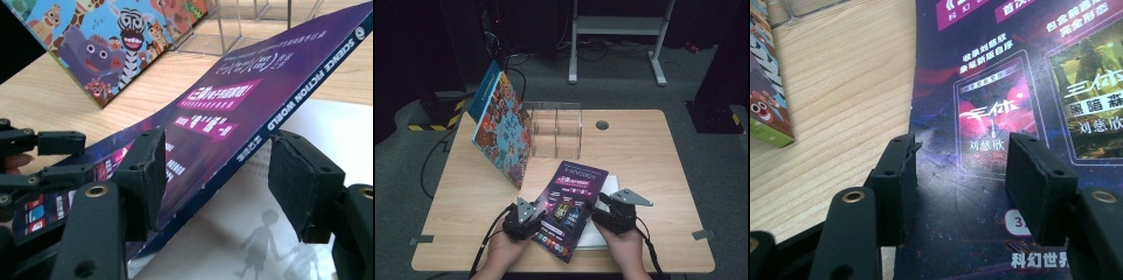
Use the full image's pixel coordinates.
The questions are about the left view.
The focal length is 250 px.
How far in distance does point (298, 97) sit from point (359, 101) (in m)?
0.169

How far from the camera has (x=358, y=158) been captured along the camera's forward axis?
14.2 centimetres

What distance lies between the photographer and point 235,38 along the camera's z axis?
326mm

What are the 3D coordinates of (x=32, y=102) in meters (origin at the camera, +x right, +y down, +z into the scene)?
(-0.225, -0.055, 0.377)

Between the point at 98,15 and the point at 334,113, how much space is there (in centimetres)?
27.3

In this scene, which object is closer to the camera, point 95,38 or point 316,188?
point 316,188

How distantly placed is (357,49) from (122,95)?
0.275 meters

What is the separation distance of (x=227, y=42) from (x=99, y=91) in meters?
0.170

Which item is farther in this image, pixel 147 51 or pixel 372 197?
pixel 147 51

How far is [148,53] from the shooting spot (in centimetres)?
34.6

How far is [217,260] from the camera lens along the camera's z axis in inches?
4.99

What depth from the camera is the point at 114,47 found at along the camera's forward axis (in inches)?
12.38

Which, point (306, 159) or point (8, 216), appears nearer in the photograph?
point (306, 159)

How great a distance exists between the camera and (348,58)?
25.7cm

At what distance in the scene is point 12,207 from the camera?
17.2 centimetres

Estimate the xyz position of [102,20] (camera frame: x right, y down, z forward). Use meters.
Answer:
(-0.099, -0.141, 0.301)

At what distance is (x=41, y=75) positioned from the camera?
43.4cm
